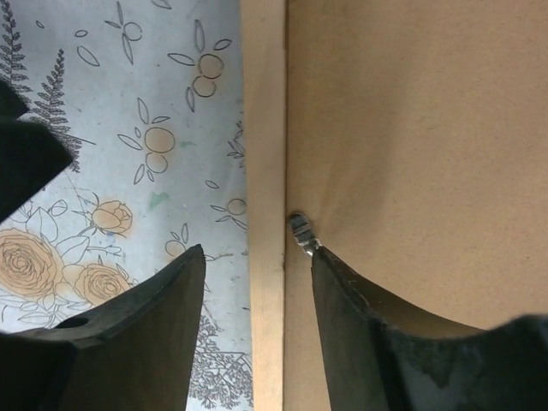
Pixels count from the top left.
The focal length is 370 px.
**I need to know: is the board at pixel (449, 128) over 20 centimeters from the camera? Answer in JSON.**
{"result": false}

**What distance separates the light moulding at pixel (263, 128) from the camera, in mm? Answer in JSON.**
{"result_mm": 136}

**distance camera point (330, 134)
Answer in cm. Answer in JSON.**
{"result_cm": 14.5}

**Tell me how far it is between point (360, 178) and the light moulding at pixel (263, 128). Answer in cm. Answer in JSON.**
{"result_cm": 4.5}

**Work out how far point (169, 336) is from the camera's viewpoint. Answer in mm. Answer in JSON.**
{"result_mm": 91}

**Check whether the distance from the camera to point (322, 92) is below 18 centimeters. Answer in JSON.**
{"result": true}

